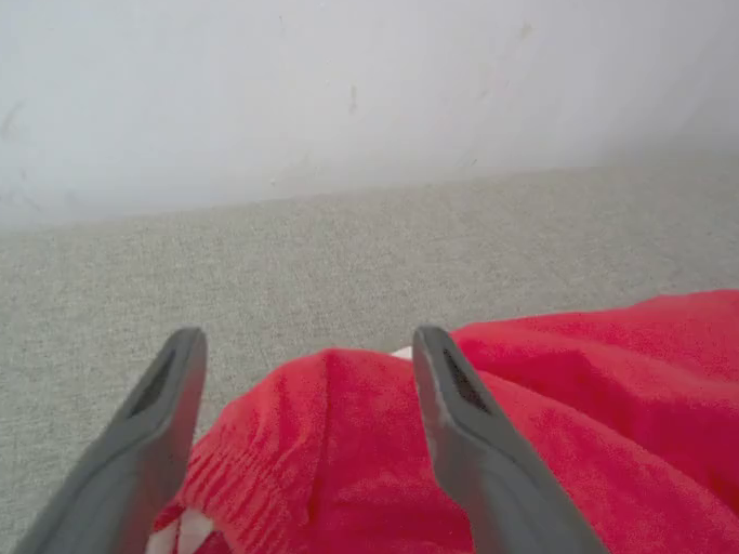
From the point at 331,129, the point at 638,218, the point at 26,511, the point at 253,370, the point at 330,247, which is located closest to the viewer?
the point at 26,511

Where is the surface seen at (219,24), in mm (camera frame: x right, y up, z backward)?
(-93, 157, -319)

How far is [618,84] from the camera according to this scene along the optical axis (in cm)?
44.5

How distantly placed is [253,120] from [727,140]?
46.1cm

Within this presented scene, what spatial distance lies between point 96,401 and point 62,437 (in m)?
0.016

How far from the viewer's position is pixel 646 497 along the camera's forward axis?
0.568 feet

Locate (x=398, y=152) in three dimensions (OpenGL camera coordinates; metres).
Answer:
(0.023, 0.101, -0.430)

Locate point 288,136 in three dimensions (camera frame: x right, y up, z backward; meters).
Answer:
(-0.061, 0.105, -0.390)

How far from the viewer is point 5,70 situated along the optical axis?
0.300 meters

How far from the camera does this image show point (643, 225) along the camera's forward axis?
30.7 centimetres

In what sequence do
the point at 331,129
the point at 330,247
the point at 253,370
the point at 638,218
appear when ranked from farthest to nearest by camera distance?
the point at 331,129 → the point at 638,218 → the point at 330,247 → the point at 253,370

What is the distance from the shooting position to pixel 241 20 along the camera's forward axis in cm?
32.1

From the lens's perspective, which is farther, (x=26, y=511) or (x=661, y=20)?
(x=661, y=20)

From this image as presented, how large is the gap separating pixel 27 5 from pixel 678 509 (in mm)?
383

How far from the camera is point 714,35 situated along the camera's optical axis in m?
0.436

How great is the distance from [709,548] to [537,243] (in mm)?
154

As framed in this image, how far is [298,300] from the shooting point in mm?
234

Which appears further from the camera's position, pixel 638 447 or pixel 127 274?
pixel 127 274

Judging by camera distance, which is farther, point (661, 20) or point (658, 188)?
point (661, 20)

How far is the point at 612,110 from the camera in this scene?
46.5 cm

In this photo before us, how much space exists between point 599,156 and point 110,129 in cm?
41.6

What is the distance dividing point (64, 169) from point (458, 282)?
28.6 centimetres

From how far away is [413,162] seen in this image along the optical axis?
1.455 feet
